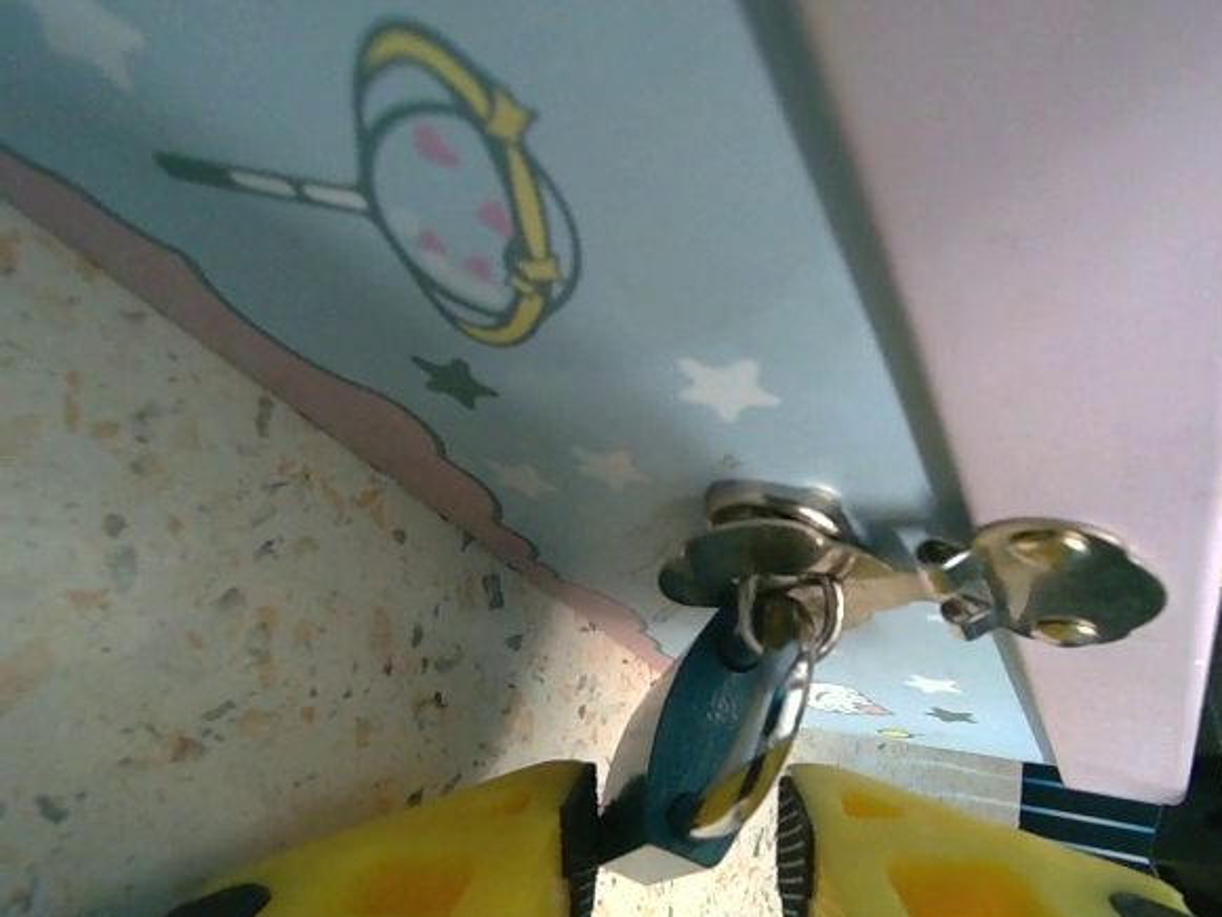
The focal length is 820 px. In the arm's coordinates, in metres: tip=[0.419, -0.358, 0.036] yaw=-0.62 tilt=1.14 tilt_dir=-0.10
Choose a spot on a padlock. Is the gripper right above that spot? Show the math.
Padlock: pixel (711, 743)
Going straight down, the gripper lands at: (520, 770)
Error right in the picture ≈ -0.012 m (measured parallel to the ground, though from here the point appears right of the landing spot)
Error up in the picture ≈ 0.012 m
Picture right, in the arm's axes = (cos(yaw), sin(yaw)) = (cos(-0.62), sin(-0.62)) = (0.814, -0.581)
Picture up, in the arm's axes = (-sin(yaw), cos(yaw)) = (0.581, 0.814)
Move = error right × picture right + error up × picture up = -0.012 × (0.814, -0.581) + 0.012 × (0.581, 0.814) = (-0.003, 0.017) m
Goal = tip + move = (0.419, -0.358) + (-0.003, 0.017) = (0.416, -0.341) m
Length of the move = √((-0.003)² + 0.017²) = 0.017 m
Lined up (within 0.02 m)? 0.017 < 0.02, so yes
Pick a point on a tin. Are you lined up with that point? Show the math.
Tin: pixel (629, 232)
Going straight down, the gripper lands at: (520, 770)
Error right in the picture ≈ -0.044 m (measured parallel to the ground, though from here the point appears right of the landing spot)
Error up in the picture ≈ 0.050 m
Picture right, in the arm's axes = (cos(yaw), sin(yaw)) = (cos(-0.62), sin(-0.62)) = (0.814, -0.581)
Picture up, in the arm's axes = (-sin(yaw), cos(yaw)) = (0.581, 0.814)
Move = error right × picture right + error up × picture up = -0.044 × (0.814, -0.581) + 0.050 × (0.581, 0.814) = (-0.007, 0.066) m
Goal = tip + move = (0.419, -0.358) + (-0.007, 0.066) = (0.412, -0.292) m
Length of the move = √((-0.007)² + 0.066²) = 0.066 m
Lined up (within 0.02 m)? 0.066 ≥ 0.02, so no
